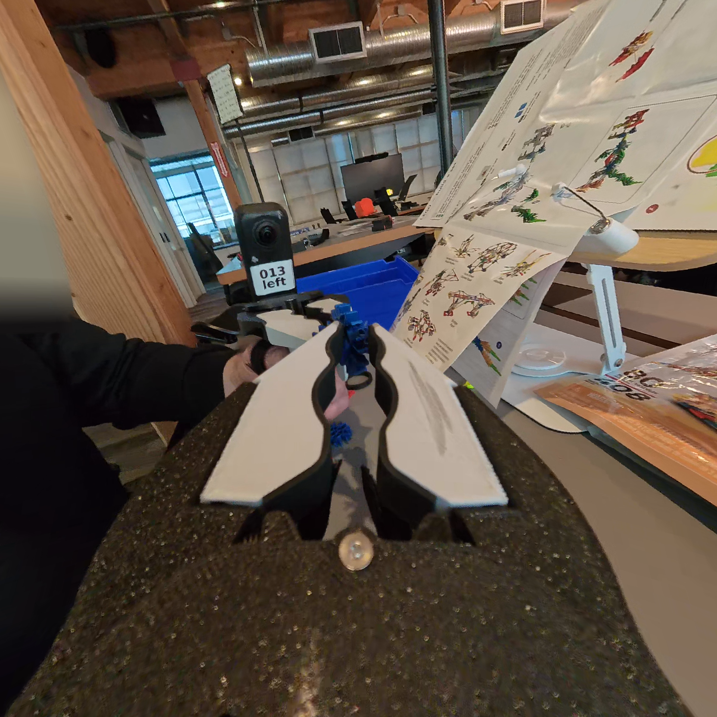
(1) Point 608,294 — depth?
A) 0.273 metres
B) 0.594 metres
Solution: A
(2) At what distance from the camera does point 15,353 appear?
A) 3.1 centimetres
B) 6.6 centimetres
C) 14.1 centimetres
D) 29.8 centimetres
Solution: D
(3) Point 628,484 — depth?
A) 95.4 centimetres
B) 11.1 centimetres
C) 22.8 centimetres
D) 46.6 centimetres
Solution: C
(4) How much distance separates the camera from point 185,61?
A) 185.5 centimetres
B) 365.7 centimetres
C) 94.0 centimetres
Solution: B
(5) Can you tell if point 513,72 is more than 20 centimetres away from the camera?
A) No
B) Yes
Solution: B
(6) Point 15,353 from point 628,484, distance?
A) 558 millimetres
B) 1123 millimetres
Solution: A
